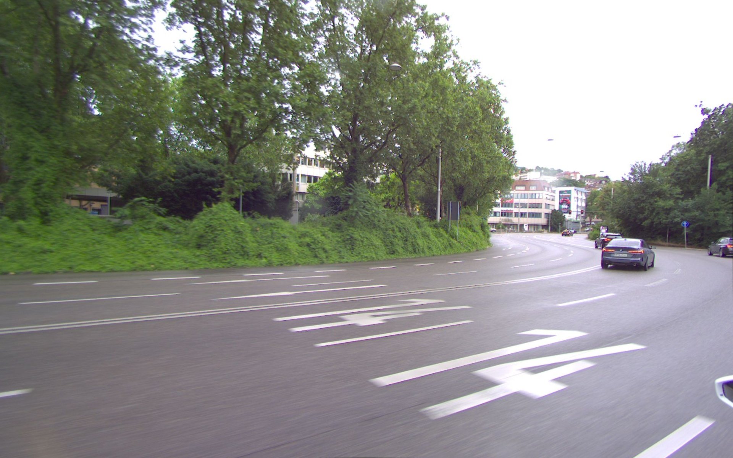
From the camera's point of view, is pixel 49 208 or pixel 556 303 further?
pixel 49 208

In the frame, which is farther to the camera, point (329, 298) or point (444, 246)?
point (444, 246)

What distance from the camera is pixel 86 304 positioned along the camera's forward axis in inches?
292

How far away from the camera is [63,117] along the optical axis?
18.0 metres

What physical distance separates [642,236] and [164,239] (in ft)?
206

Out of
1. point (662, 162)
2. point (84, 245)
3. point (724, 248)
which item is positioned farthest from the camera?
point (662, 162)

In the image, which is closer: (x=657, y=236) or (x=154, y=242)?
(x=154, y=242)

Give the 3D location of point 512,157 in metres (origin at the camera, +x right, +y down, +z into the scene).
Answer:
(20.43, -10.19, 53.73)

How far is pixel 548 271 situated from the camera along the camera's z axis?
15008mm

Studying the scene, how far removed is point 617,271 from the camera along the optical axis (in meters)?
15.2

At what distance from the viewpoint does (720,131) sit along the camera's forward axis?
176 ft

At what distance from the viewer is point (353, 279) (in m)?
12.0

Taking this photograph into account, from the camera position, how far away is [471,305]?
796 centimetres

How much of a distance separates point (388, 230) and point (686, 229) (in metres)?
47.6

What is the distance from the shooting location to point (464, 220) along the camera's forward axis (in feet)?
129

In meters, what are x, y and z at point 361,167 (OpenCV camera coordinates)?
(-0.51, -4.16, 25.49)

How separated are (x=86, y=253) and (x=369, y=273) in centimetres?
1159

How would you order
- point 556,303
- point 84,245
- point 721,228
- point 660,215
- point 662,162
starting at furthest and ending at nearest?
1. point 662,162
2. point 660,215
3. point 721,228
4. point 84,245
5. point 556,303

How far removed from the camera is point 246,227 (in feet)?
66.9

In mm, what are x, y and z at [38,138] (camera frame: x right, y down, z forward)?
(-14720, -3979, 16711)

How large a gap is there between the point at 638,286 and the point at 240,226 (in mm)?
16168

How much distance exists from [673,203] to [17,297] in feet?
215

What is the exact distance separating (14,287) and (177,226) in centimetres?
968
